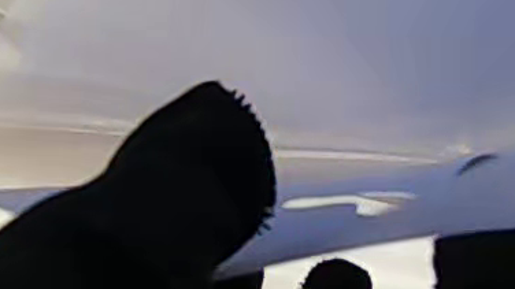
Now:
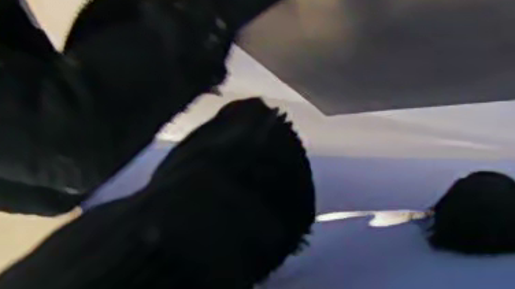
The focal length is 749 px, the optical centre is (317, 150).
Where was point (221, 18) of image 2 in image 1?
moved
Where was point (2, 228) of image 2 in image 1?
out of view
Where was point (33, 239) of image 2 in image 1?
out of view
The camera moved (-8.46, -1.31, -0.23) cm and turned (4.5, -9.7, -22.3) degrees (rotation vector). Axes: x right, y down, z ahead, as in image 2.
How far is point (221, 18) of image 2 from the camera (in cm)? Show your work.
Match in image 1: it moved, so can't triangulate
Depth ≈ 14.2 cm
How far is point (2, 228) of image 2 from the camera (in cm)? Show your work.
Match in image 1: out of view, so can't triangulate
Depth ≈ 57.0 cm
